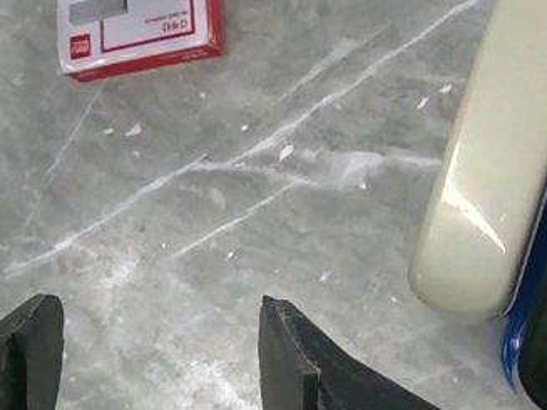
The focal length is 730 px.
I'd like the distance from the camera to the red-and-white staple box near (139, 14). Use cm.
28.7
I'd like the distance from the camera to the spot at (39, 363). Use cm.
12.8
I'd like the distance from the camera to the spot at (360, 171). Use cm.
27.0
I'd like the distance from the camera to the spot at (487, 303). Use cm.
20.1
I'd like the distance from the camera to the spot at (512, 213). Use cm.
20.4
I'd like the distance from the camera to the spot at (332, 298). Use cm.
27.0
